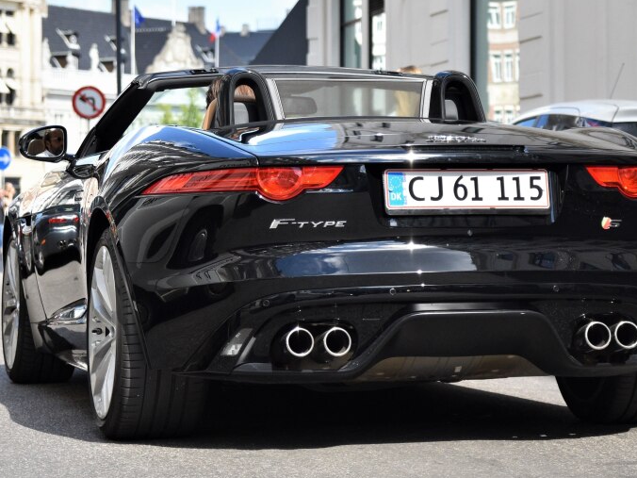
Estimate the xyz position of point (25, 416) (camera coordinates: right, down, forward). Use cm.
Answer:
(-117, 71, 657)

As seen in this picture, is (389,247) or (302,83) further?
(302,83)

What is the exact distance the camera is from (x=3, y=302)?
820 centimetres

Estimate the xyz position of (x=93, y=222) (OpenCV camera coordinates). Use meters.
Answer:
(-0.82, -0.06, 5.99)

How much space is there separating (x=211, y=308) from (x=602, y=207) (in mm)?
1327

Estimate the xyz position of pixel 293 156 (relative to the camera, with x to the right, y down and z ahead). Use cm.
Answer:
(-8, -26, 513)

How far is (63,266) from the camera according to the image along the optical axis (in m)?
6.74

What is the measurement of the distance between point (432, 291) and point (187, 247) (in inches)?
31.2

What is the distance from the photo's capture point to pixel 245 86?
6407 millimetres

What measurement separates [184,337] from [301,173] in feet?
2.10

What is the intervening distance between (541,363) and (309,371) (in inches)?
29.5

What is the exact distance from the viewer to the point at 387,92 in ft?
21.9

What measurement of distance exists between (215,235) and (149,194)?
362 millimetres

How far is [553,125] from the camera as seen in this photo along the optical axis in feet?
42.8

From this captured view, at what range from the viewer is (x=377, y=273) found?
16.6ft

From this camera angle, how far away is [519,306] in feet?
16.9

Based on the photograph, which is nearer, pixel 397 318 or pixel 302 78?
pixel 397 318

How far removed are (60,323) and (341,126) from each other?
5.82 feet

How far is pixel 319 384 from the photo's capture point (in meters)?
5.24

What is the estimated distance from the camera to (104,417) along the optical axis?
5.75 metres

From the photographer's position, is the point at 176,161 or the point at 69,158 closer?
the point at 176,161
